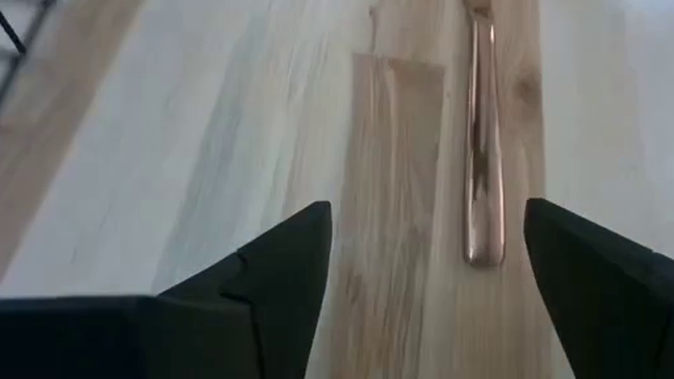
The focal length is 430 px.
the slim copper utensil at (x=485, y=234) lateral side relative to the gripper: right
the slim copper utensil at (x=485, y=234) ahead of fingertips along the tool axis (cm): 4
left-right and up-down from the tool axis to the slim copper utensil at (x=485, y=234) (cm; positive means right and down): [2, 3]
